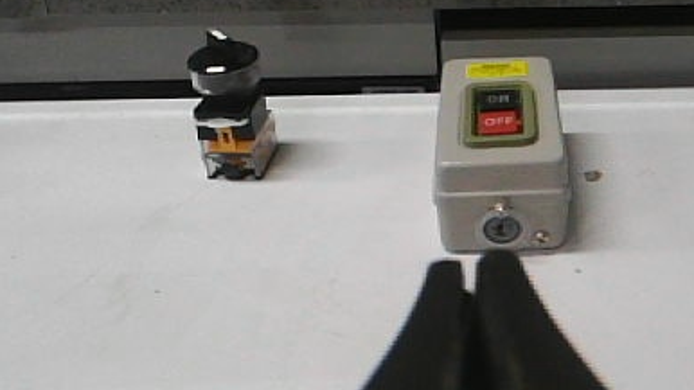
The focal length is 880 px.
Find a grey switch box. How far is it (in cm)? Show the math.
Location: (500, 148)
Endpoints: (436, 156), (566, 152)
Size in pixels = √((566 - 436)² + (156 - 152)²) = 130 px
True size ≈ 5.6 cm
Distance = focal length × true size / size in pixels = 880 × 5.6 / 130 = 37.9 cm
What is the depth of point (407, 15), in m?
0.523
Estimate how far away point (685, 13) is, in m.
0.524
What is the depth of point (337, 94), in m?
0.548
